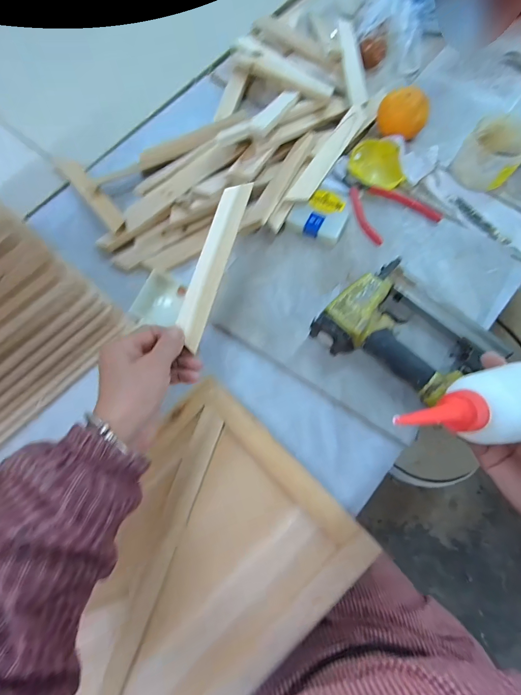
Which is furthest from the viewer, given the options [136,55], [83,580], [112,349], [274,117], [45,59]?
[136,55]

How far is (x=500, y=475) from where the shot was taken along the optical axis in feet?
0.908

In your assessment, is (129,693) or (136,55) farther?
(136,55)

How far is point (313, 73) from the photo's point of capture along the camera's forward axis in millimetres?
524

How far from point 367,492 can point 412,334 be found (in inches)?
7.61

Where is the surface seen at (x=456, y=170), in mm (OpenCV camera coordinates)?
(274, -248, 460)

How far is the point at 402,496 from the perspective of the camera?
3.301ft

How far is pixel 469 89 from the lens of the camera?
0.516 meters

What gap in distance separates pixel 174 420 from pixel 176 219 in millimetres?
268

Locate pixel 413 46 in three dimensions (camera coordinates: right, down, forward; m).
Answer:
(0.252, -0.498, 0.542)

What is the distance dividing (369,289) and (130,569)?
38.1 centimetres

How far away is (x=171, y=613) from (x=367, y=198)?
1.767ft

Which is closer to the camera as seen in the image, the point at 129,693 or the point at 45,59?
the point at 129,693

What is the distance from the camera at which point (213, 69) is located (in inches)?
22.27

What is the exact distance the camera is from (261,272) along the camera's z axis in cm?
43.3

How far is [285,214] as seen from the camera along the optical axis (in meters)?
0.438

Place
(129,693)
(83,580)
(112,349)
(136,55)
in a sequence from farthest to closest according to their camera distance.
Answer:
(136,55) → (129,693) → (112,349) → (83,580)

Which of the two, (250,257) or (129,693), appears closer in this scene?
(129,693)

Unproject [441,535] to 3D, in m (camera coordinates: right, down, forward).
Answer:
(0.529, 0.549, 0.960)

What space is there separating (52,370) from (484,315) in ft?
1.675

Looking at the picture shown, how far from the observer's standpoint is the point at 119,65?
2.510 feet

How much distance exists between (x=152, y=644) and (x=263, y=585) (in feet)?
0.383

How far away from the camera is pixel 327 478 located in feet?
1.201
